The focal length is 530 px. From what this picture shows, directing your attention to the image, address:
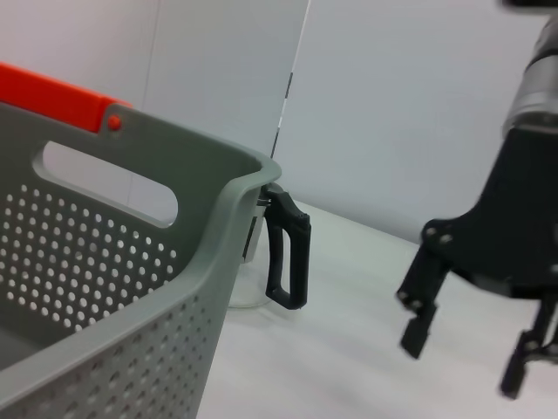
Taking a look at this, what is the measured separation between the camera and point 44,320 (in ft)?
1.206

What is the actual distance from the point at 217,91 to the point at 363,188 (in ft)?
1.018

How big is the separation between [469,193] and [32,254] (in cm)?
65.1

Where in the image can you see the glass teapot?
[284,252]

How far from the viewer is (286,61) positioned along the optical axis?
84.0 centimetres

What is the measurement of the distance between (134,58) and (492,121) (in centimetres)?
52.5

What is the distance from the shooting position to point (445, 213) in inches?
32.85

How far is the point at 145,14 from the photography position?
52.1cm

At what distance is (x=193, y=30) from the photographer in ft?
1.962

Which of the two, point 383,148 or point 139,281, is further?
point 383,148

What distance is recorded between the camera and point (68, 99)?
12.96 inches

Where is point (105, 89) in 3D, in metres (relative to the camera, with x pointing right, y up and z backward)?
(-0.161, 0.119, -0.514)

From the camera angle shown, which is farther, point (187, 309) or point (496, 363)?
point (496, 363)

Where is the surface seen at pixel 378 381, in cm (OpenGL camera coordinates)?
(9.0, -14.3, -45.3)

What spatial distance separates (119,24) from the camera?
0.498 meters

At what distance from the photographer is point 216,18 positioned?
0.630 m

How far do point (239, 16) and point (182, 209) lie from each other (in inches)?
17.23

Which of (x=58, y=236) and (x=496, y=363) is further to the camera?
(x=496, y=363)
